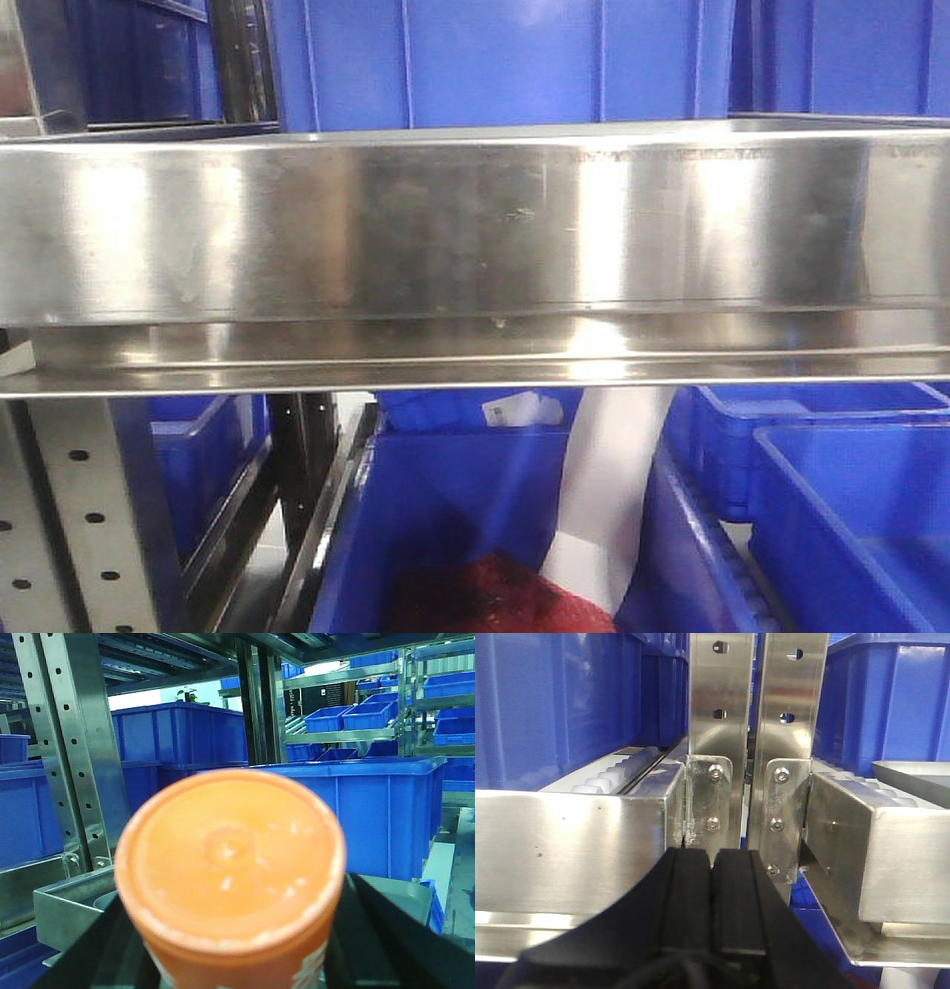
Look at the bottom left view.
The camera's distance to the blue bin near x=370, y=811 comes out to 49.3 centimetres.
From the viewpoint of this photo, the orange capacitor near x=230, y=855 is 8.1 centimetres away.
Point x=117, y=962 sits 7.8 centimetres from the camera.
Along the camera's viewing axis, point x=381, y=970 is 7.8 centimetres out.
